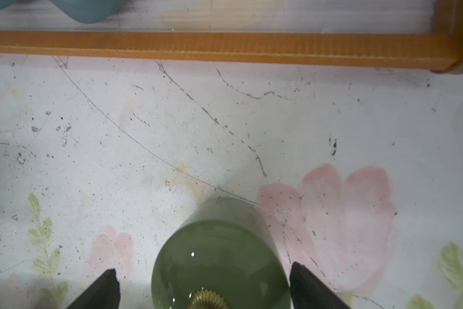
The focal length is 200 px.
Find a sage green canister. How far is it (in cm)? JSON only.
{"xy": [220, 284], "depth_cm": 8.8}
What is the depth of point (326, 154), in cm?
16.4
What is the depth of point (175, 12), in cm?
18.4
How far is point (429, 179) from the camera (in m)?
0.150
